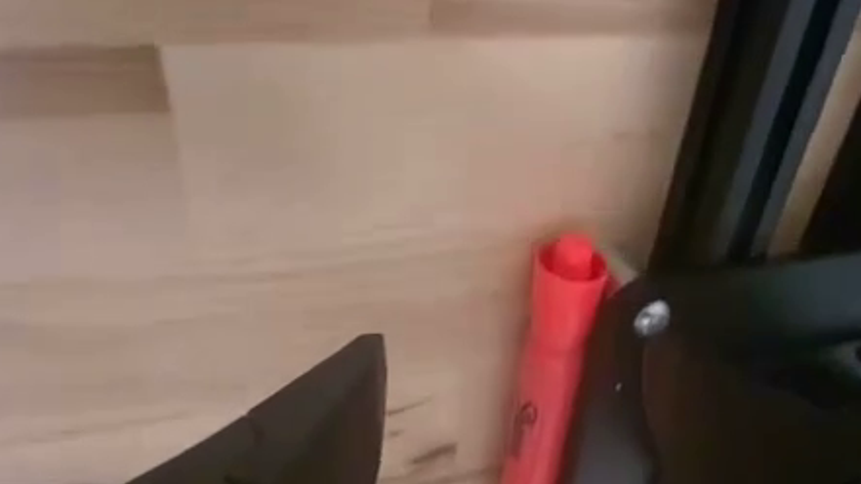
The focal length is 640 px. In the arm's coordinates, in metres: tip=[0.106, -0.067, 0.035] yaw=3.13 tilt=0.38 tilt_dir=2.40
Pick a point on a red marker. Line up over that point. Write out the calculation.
Red marker: at (569, 276)
Where the gripper would land: (443, 209)
Offset right in the image ≈ 0.029 m
Offset up in the image ≈ -0.018 m
Image right, in the arm's axes = (cos(yaw), sin(yaw)) = (cos(3.13), sin(3.13)) = (-1.000, 0.012)
Image up, in the arm's axes = (-sin(yaw), cos(yaw)) = (-0.012, -1.000)
Move = offset right · image right + offset up · image up = 0.029 · (-1.000, 0.012) + (-0.018) · (-0.012, -1.000) = (-0.029, 0.018) m
New position = tip + move = (0.106, -0.067) + (-0.029, 0.018) = (0.077, -0.049) m
Length of the move = √((-0.029)² + 0.018²) = 0.034 m
Lined up already (within 0.02 m)? 0.034 ≥ 0.02, so no
